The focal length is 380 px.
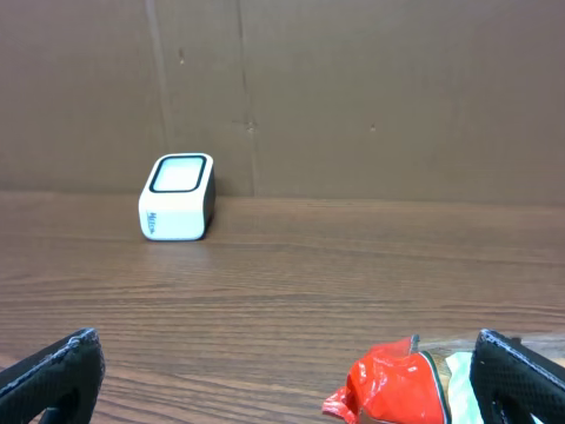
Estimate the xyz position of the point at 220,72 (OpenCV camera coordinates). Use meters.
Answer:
(-0.095, -0.215, 0.587)

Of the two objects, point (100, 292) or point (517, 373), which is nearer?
point (517, 373)

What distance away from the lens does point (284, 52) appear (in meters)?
0.56

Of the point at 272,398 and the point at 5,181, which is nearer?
the point at 272,398

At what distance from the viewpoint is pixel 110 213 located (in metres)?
0.63

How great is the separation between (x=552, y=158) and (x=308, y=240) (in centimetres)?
37.7

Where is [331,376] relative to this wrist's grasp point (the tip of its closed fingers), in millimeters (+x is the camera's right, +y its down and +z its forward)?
(40, 101, 220)

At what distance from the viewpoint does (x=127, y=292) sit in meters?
0.43

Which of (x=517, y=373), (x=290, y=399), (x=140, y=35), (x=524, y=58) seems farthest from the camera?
(x=140, y=35)

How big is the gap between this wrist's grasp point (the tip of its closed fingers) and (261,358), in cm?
25.9

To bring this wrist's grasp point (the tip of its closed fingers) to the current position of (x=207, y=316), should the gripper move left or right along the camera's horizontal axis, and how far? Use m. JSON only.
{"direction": "left", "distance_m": 0.076}

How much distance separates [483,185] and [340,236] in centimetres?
24.8

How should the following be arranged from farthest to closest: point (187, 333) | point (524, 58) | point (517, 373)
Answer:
point (524, 58), point (187, 333), point (517, 373)

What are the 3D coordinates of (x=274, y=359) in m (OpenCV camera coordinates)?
(-0.007, 0.129, 0.334)

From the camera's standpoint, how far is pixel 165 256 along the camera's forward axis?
49.8 centimetres

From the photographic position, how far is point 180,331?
1.218 feet

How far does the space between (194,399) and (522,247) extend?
0.42 meters

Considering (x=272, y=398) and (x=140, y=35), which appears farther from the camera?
(x=140, y=35)

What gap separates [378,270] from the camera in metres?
0.45

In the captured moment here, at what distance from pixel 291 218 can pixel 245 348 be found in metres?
0.26

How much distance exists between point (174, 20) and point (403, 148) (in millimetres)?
395

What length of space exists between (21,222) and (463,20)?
72.3 centimetres

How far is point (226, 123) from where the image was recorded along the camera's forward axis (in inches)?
24.44

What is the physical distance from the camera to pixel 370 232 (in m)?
0.53

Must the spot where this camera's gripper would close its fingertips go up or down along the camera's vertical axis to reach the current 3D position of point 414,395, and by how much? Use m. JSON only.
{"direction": "down", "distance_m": 0.078}

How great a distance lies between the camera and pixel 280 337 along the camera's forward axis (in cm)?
35.7

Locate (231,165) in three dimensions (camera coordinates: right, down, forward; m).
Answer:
(-0.087, -0.079, 0.652)
